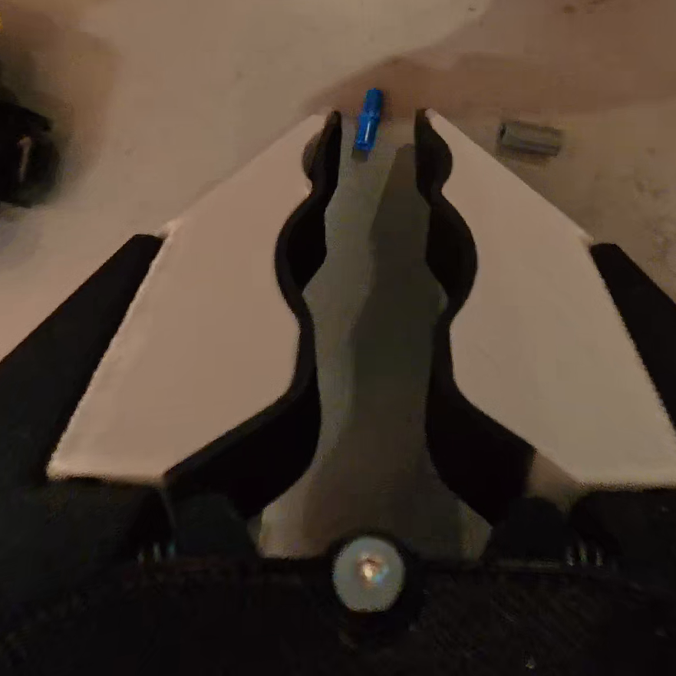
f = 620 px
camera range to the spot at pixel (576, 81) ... 15.7 centimetres
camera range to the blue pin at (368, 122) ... 14.8 centimetres
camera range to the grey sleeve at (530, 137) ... 15.2 centimetres
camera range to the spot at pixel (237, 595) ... 5.8 centimetres
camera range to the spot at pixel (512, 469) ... 7.2 centimetres
